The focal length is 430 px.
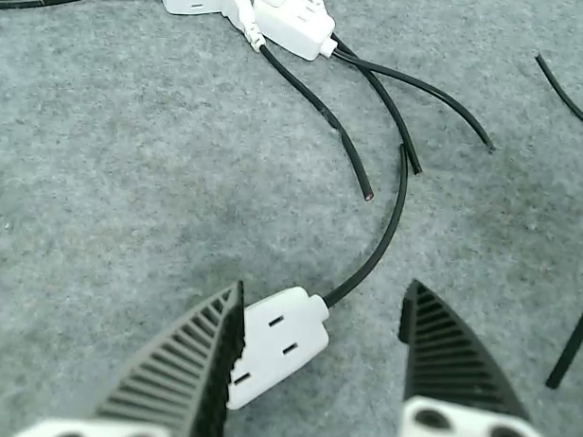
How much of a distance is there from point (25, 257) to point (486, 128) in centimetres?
25.5

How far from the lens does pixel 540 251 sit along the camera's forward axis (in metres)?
0.248

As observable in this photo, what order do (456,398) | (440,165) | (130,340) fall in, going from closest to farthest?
(456,398), (130,340), (440,165)

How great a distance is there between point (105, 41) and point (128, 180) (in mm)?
73

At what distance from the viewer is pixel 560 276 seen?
248 millimetres

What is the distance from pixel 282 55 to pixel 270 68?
0.010 meters

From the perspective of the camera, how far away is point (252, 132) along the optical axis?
0.221 m

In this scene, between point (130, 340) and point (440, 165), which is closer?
point (130, 340)

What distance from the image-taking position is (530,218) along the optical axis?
0.828 ft

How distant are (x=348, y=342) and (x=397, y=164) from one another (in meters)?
0.103

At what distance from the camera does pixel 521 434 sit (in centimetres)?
7.1

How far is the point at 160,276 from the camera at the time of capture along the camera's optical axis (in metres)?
0.188

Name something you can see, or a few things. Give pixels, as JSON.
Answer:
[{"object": "black cable", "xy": [384, 242]}, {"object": "white outlet socket", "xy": [273, 344]}]

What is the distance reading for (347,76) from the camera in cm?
25.0

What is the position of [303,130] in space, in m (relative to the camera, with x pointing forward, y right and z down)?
(0.231, 0.006, -0.047)

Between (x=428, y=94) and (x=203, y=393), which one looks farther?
(x=428, y=94)

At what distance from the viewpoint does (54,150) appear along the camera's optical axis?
0.189 metres

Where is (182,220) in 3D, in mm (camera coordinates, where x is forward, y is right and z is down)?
(197, -50, 1)
